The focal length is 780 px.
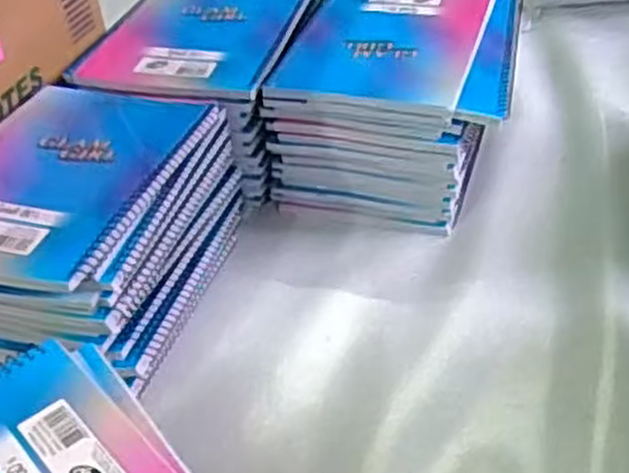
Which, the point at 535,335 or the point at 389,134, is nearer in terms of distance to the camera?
the point at 535,335

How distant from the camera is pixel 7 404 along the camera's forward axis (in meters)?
0.383

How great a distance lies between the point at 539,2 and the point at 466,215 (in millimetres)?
389

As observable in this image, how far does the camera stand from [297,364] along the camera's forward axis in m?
0.553

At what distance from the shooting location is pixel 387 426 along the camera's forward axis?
503 millimetres

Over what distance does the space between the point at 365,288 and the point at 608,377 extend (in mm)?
192

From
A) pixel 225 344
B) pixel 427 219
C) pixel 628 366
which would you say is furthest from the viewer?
pixel 427 219

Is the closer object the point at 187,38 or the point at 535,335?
the point at 535,335

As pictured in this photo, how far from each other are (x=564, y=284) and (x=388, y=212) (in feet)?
0.517

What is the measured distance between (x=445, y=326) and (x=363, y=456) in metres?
0.121

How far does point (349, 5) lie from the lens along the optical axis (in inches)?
27.57

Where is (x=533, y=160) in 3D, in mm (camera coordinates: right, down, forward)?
(199, -69, 703)

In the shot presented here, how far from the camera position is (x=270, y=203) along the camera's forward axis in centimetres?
68.4

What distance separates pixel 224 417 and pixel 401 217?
0.747 feet

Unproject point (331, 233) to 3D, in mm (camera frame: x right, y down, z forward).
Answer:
(14, -3, 656)

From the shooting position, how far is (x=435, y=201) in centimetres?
62.7

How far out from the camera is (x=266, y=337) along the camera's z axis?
57.6cm

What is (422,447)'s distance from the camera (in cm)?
48.4

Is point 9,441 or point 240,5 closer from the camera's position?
point 9,441

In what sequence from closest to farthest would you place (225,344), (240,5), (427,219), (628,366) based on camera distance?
(628,366), (225,344), (427,219), (240,5)

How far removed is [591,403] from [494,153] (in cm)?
29.2

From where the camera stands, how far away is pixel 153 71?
0.641m

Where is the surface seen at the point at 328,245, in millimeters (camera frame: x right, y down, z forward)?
(12, 8, 646)
